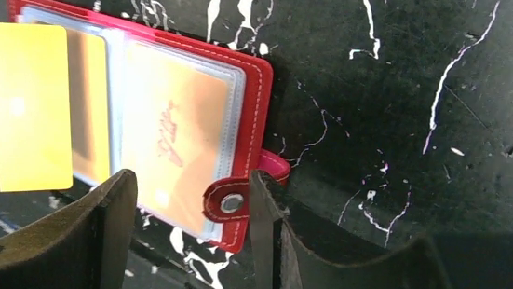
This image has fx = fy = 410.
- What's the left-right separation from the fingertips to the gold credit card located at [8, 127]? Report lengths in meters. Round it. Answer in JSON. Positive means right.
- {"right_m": -0.09}
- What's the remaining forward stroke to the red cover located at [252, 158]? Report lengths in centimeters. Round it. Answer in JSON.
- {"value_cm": 2}
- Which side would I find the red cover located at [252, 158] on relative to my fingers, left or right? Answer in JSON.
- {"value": "right"}
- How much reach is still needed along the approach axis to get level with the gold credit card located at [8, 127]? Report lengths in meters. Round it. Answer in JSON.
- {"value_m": 0.04}
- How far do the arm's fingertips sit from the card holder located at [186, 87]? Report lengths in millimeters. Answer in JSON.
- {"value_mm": 47}
